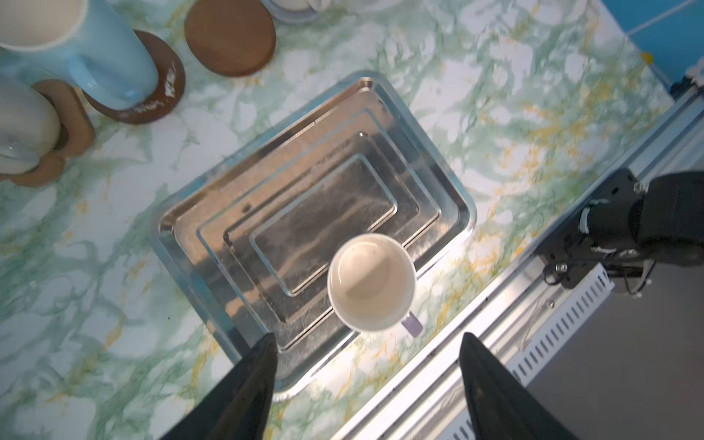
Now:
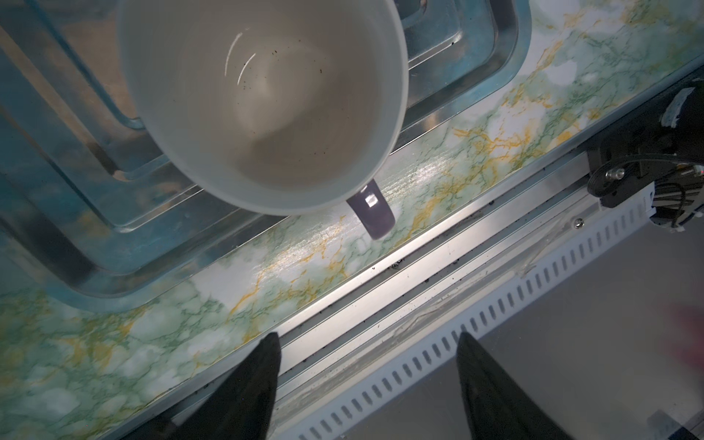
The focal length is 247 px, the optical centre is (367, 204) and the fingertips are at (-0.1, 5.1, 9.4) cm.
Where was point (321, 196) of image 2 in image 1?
[387, 322]
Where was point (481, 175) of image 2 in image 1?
[472, 284]
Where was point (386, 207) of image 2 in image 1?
[417, 317]
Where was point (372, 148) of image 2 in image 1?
[407, 287]
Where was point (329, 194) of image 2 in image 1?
[391, 320]
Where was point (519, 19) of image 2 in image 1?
[467, 204]
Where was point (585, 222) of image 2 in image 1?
[556, 302]
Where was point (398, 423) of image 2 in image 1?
out of view
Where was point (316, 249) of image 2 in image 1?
[381, 348]
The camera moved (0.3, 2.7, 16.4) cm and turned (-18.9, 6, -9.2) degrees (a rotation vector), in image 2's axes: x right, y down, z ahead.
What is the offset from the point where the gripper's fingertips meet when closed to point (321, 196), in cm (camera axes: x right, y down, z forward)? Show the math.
In image 1: (387, 322)
Lens distortion: small, but non-square pixels can throw off triangulation
Estimated depth: about 9.4 cm
Right of the camera = (x - centre x) * depth / focal length = (321 - 367) * 9.4 / 247 = -1.8 cm
Down from the camera = (y - centre y) * depth / focal length = (196 - 204) * 9.4 / 247 = -0.3 cm
Offset = (right, down, depth) - fingertips = (-1.8, -0.3, 9.4) - (-0.1, 5.1, 9.4) = (-1.7, -5.4, 0.0) cm
Between the fingers? no
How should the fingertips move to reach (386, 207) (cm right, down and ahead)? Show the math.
In image 1: (417, 317)
Lens distortion: small, but non-square pixels can throw off triangulation
Estimated depth: about 11.4 cm
Right of the camera = (x - centre x) * depth / focal length = (386 - 367) * 11.4 / 247 = 0.9 cm
Down from the camera = (y - centre y) * depth / focal length = (207 - 204) * 11.4 / 247 = 0.1 cm
Offset = (right, down, depth) - fingertips = (0.9, 0.1, 11.4) - (-0.1, 5.1, 9.4) = (1.0, -5.0, 2.0) cm
Between the fingers? no
